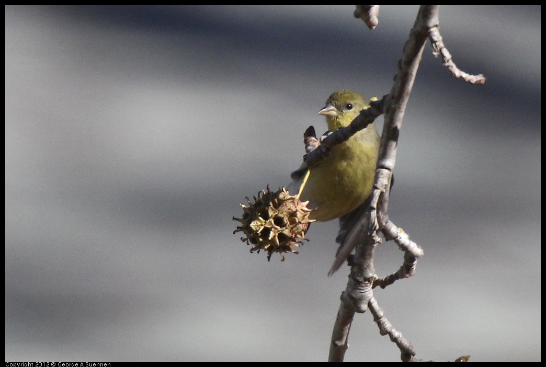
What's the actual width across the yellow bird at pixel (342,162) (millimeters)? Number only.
37

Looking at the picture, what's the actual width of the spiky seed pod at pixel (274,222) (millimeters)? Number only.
31

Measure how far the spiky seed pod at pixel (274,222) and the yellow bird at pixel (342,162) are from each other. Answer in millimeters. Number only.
126

